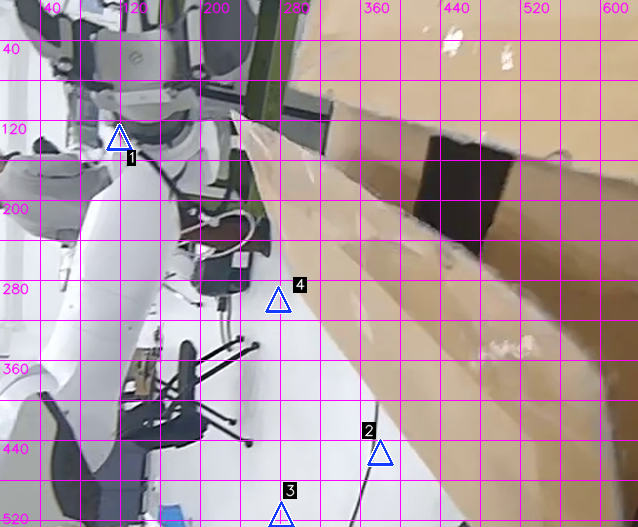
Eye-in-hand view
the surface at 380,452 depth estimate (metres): 1.80
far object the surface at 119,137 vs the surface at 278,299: surface at 278,299
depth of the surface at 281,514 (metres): 2.53
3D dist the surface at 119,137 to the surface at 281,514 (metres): 2.34
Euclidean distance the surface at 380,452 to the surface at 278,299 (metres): 1.27
